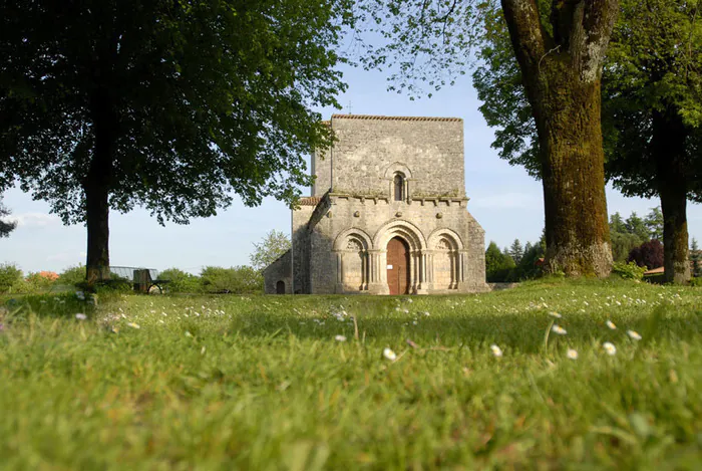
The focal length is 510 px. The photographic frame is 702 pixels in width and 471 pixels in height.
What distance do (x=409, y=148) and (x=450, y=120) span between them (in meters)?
3.38

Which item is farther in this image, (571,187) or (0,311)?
(571,187)

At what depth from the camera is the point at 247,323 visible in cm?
427

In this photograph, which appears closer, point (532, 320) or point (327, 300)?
point (532, 320)

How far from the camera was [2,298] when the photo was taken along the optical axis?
8805 mm

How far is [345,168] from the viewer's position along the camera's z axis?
30.9m

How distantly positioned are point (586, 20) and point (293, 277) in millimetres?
24860

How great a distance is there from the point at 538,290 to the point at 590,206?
2.41m

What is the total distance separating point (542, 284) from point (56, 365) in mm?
8909

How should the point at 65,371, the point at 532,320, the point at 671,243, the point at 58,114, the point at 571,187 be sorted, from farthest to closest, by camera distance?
the point at 671,243 → the point at 58,114 → the point at 571,187 → the point at 532,320 → the point at 65,371

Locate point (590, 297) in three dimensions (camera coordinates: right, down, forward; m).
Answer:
(3.38, 0.88, 7.27)

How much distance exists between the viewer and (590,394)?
1.88 meters

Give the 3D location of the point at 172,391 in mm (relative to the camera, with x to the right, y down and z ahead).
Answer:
(-737, 644, 2129)

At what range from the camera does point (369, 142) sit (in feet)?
104

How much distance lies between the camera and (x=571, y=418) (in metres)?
1.71

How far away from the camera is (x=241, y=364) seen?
2488 mm

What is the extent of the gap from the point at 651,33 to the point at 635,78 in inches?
60.0

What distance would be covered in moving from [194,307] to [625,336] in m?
6.58

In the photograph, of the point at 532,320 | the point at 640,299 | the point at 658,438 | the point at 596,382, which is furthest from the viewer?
the point at 640,299

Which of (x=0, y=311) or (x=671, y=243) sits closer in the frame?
(x=0, y=311)

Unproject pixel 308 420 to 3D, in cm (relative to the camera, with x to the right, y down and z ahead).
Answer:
(-13, 58, 163)

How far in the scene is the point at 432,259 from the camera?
30609 millimetres

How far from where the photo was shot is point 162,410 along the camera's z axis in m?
1.71
